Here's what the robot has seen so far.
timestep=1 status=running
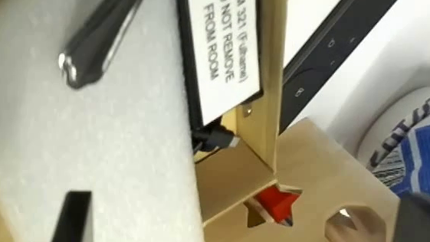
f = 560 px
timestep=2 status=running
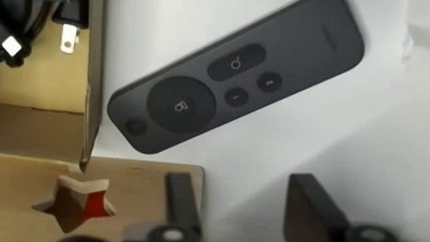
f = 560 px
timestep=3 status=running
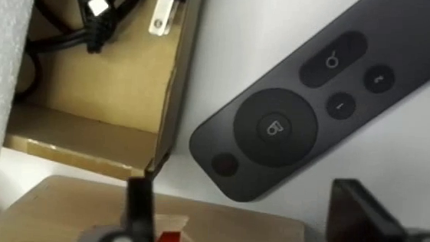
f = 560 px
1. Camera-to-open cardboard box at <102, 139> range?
~27.5 cm
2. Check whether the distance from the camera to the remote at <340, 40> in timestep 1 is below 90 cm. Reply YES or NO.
YES
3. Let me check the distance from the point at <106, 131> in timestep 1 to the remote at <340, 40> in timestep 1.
~22.9 cm
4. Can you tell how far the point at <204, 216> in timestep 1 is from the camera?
~37.8 cm
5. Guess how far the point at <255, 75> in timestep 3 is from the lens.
~28.1 cm
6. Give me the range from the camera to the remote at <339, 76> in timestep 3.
~27.0 cm
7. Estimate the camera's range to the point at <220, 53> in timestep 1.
~27.9 cm
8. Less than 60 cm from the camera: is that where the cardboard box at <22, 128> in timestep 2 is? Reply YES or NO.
YES
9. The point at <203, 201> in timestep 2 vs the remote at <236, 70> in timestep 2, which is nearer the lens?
the remote at <236, 70> in timestep 2
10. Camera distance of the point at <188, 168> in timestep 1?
~30.4 cm
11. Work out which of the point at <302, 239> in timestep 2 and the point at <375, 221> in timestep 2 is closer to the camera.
the point at <302, 239> in timestep 2
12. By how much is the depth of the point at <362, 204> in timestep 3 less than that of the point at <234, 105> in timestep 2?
16.8 cm
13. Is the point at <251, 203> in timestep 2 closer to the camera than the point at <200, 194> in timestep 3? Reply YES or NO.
NO
